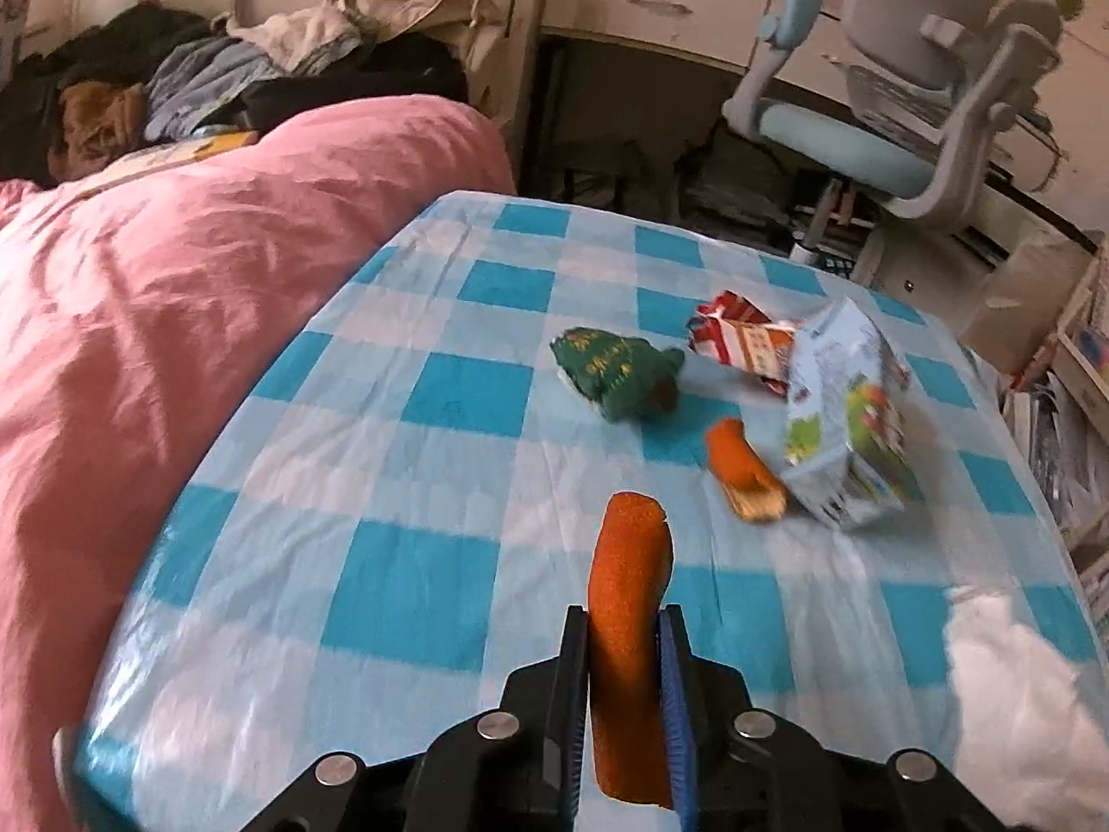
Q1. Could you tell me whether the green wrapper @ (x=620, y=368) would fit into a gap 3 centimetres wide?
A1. No

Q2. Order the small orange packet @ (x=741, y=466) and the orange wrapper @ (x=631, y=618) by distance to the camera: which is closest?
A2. The orange wrapper

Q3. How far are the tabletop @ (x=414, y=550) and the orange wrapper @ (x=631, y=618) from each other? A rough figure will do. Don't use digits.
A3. Ten centimetres

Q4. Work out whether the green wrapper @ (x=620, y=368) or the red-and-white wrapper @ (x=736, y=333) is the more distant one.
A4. The red-and-white wrapper

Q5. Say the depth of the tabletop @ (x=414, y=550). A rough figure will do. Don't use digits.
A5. Eighteen centimetres

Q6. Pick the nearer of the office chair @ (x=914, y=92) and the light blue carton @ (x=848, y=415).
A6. The light blue carton

